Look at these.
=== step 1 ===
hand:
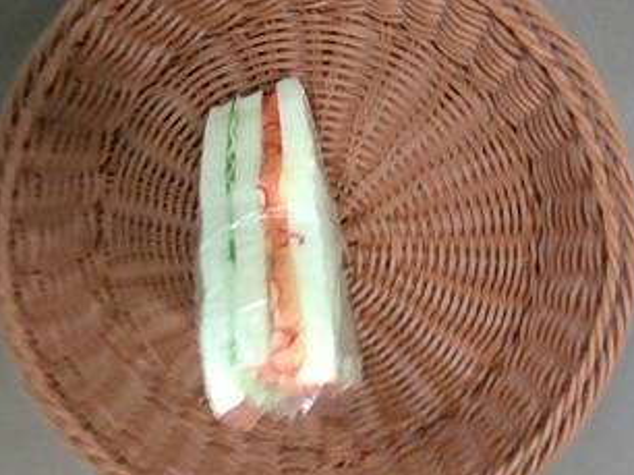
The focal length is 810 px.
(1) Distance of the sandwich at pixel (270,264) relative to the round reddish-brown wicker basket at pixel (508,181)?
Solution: 13.5 centimetres or so.
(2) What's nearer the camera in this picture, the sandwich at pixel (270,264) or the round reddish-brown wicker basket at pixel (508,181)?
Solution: It looks like the sandwich is nearer.
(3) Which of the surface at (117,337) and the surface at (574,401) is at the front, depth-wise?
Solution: The surface at (574,401) is nearer.
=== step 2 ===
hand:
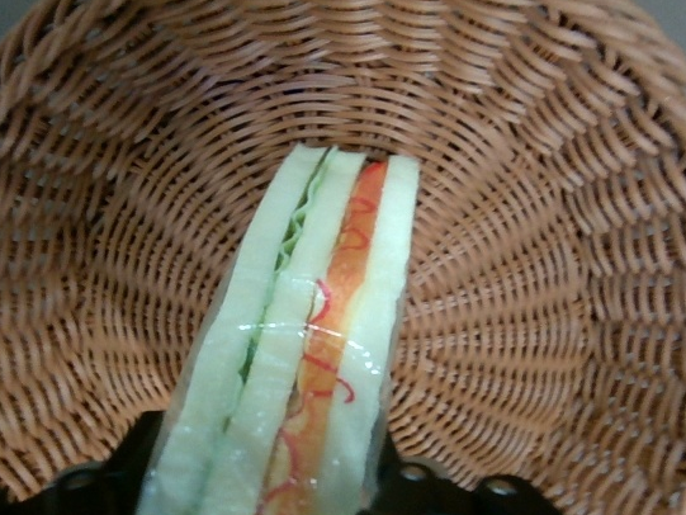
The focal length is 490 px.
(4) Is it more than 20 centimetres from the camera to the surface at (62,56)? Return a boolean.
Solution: false
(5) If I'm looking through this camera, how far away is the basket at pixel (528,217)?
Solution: I'd estimate 19.8 centimetres.
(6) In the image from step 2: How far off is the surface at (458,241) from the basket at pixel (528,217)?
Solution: Around 2.9 centimetres, point to point.
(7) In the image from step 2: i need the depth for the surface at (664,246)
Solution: Estimated at 17.5 centimetres.
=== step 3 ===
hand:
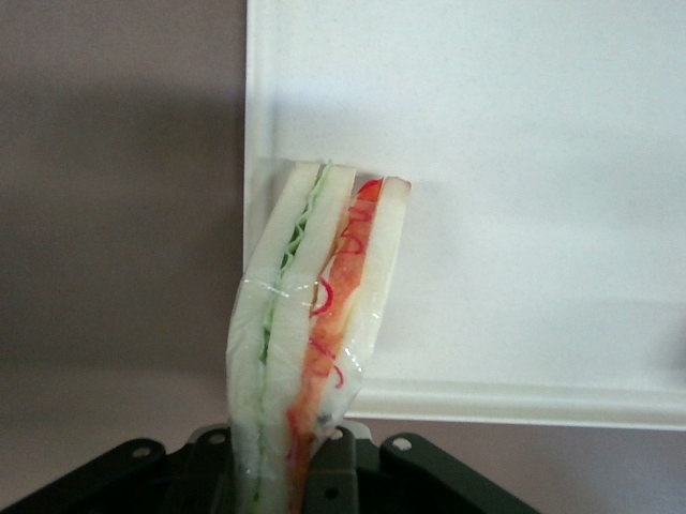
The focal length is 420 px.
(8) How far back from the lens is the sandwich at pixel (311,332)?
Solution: Roughly 12.2 centimetres.
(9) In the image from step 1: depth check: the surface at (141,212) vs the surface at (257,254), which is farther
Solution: It's the surface at (141,212).
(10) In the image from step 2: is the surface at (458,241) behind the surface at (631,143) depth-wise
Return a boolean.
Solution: true
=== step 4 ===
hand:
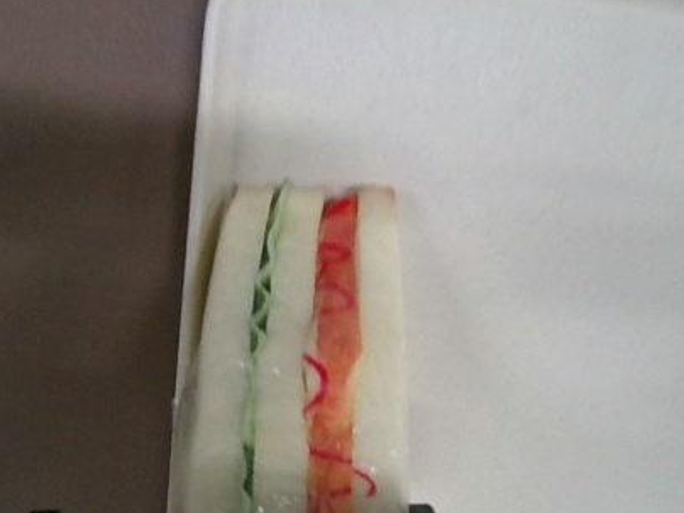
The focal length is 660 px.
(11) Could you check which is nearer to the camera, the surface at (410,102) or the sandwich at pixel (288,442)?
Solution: That would be the sandwich at pixel (288,442).
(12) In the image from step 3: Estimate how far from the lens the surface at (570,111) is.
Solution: 19.8 centimetres, roughly.
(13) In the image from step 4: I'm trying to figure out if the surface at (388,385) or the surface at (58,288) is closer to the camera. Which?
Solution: Pretty sure it's the surface at (388,385).
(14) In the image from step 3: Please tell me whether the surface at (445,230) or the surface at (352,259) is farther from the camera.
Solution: The more distant is the surface at (445,230).
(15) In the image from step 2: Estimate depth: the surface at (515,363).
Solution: Somewhere near 20.8 centimetres.
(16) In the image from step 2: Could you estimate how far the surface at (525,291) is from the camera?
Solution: Depth: 20.3 centimetres.
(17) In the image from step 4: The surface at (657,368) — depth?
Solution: It's 22.9 centimetres away.
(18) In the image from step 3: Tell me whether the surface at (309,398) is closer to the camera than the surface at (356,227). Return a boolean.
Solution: true
